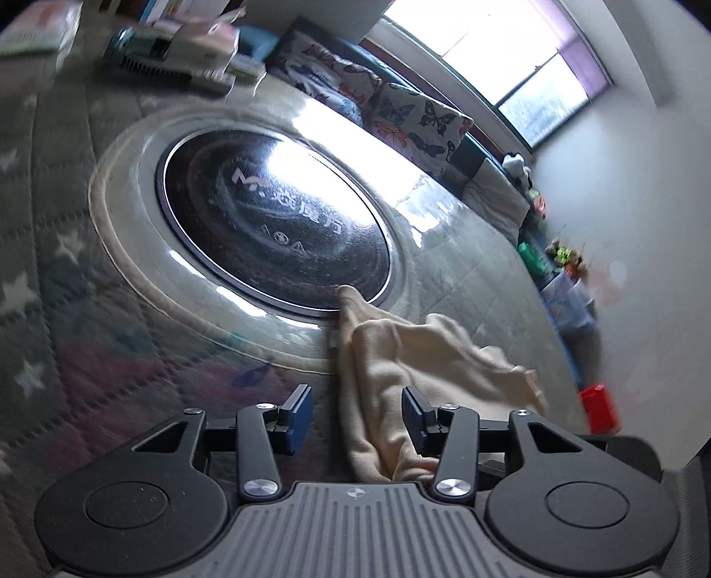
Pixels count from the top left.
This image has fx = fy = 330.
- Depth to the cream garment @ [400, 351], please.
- 20.8 centimeters.
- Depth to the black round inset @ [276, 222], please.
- 25.1 centimeters.
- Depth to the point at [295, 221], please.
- 26.8 centimeters.
